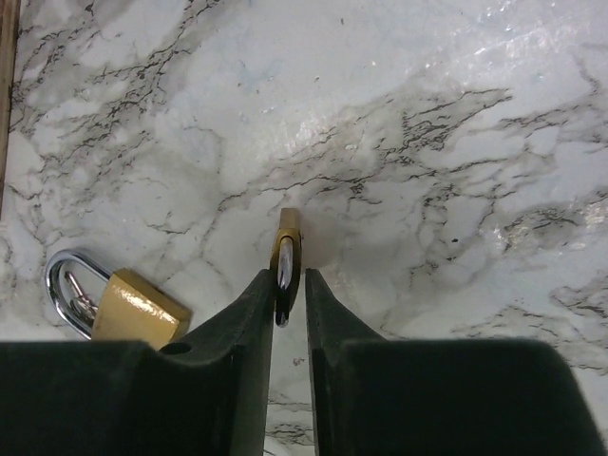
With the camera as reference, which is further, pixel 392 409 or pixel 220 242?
pixel 220 242

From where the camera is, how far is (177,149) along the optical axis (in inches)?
7.50

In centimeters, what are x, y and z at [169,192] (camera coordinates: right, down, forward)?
(-7.3, -2.0, 19.8)

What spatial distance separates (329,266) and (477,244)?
6.5 cm

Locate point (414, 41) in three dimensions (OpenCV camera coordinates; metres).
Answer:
(0.042, -0.072, 0.142)

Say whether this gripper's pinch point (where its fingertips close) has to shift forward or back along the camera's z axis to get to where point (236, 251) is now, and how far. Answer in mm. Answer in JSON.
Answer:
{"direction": "forward", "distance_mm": 44}

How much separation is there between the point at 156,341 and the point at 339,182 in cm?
13.2

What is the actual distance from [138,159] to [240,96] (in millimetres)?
71

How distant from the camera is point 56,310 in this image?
237 millimetres

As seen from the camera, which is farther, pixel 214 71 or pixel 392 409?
pixel 214 71

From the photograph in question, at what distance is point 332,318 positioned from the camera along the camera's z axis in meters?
0.094

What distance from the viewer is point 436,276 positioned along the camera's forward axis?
0.161 meters

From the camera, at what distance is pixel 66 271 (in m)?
0.242

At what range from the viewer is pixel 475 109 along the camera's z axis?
14.1cm

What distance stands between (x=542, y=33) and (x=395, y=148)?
6.3 centimetres

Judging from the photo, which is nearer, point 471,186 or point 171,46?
point 471,186

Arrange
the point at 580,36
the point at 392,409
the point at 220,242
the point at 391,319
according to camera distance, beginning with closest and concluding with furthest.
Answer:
the point at 392,409
the point at 580,36
the point at 391,319
the point at 220,242

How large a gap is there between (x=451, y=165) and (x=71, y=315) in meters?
0.241

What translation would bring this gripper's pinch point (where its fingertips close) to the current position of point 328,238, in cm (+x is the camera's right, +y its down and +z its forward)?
(1.6, -1.6, 2.5)

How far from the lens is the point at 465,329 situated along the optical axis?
162 mm

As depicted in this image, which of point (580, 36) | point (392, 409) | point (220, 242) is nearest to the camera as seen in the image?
point (392, 409)

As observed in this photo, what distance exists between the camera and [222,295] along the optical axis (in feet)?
0.666

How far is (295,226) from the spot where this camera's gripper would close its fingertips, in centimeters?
2.6

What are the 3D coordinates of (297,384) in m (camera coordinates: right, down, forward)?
(-0.005, 0.083, 0.200)

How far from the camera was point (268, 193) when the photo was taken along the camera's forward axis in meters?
0.179

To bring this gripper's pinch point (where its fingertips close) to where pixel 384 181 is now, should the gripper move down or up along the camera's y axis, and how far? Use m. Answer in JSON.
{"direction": "up", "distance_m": 0.040}

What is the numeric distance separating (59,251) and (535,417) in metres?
0.265
